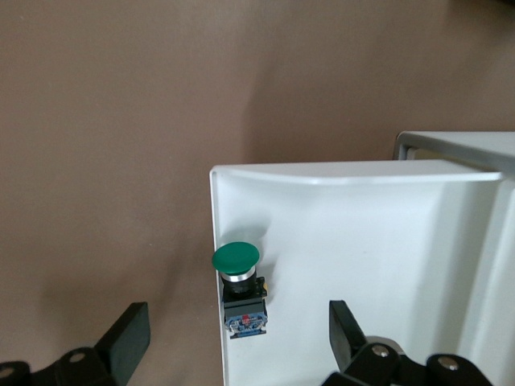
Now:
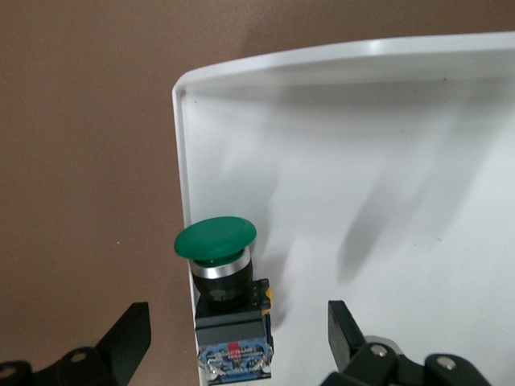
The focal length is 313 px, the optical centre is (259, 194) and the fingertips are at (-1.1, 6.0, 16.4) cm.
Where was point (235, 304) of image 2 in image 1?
[247, 294]
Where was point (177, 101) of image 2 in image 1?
[212, 177]
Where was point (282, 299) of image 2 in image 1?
[272, 287]
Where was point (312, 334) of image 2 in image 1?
[290, 307]
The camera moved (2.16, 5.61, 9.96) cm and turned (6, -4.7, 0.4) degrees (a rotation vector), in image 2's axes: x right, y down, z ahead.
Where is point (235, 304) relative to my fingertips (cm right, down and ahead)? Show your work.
Match in image 1: (247, 294)
Lens distortion: small
Corrected for the turn = (247, 294) rotated by (-6, 4.7, -0.4) degrees = (274, 332)
Parallax in x = 274 - 235 = 39 px
Pixels from centre = 274 - 259 = 15 px
Depth = (focal length × move right - pixels from centre × move ahead) / parallax = (313 × 2.16 - 15 × 9.96) / 39 = (676.08 - 149.4) / 39 = 526.68 / 39 = 13.5 cm
Right of the camera = (x - centre x) × depth / focal length = (235 - 259) × 13.5 / 313 = -1.0 cm
Down from the camera = (y - centre y) × depth / focal length = (304 - 194) × 13.5 / 313 = 4.7 cm
From the fingertips = (right, down, depth) - fingertips = (-1.0, 4.7, 13.5) - (-1.1, 6.0, 16.4) = (0.1, -1.3, -2.9) cm
Between the fingers? maybe
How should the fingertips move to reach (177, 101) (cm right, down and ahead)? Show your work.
Match in image 1: (212, 177)
Lens distortion: small
Corrected for the turn = (212, 177) rotated by (-6, 4.7, -0.4) degrees = (238, 210)
Parallax in y = 210 - 101 = 109 px
Pixels from centre = 210 - 194 = 16 px
Depth = (focal length × move down - pixels from centre × move ahead) / parallax = (313 × 5.61 - 16 × 9.96) / 109 = (1755.93 - 159.36) / 109 = 1596.57 / 109 = 14.6 cm
Right of the camera = (x - centre x) × depth / focal length = (177 - 259) × 14.6 / 313 = -3.8 cm
Down from the camera = (y - centre y) × depth / focal length = (101 - 194) × 14.6 / 313 = -4.3 cm
From the fingertips = (right, down, depth) - fingertips = (-3.8, -4.3, 14.6) - (-1.1, 6.0, 16.4) = (-2.7, -10.3, -1.8) cm
Between the fingers? no
